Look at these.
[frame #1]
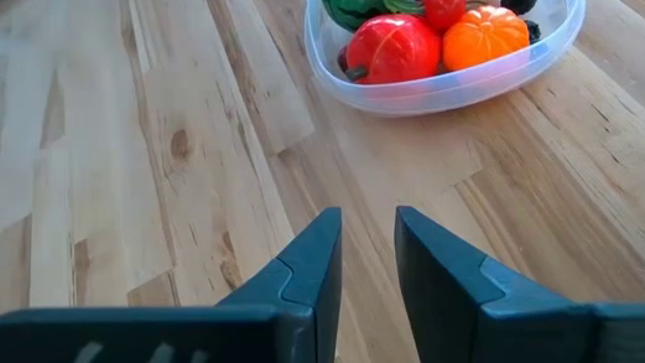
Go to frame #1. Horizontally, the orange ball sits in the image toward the right.
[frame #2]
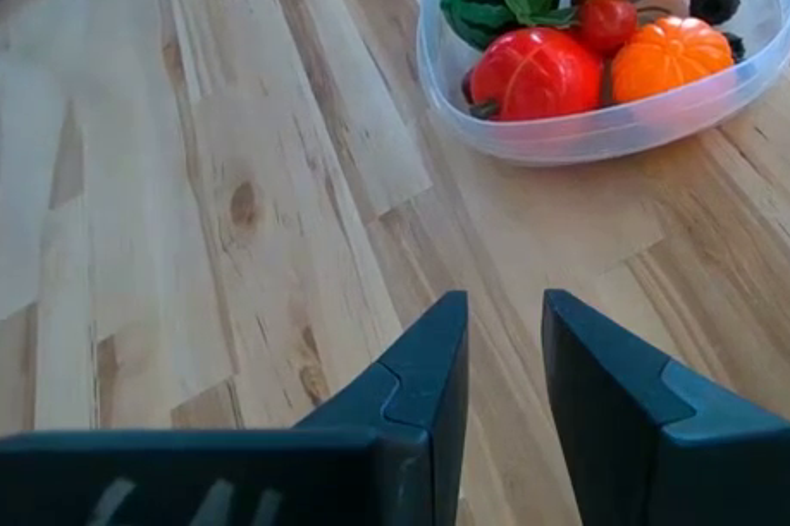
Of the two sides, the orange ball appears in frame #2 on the right.
